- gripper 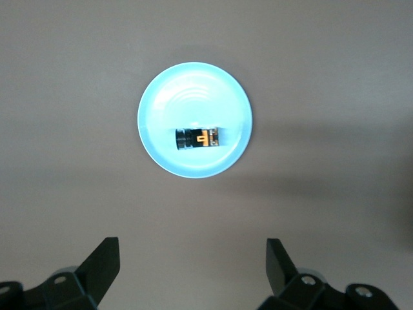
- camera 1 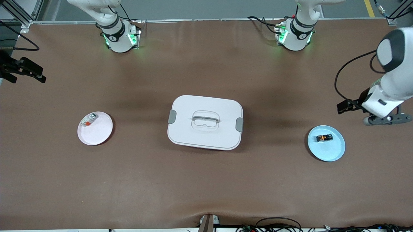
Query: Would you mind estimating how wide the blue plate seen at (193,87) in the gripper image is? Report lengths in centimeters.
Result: 18.6
